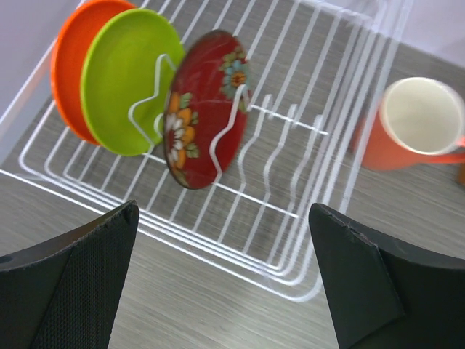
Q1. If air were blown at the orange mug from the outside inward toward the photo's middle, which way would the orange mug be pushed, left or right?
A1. left

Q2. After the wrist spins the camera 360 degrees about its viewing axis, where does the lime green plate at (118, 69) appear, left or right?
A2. left

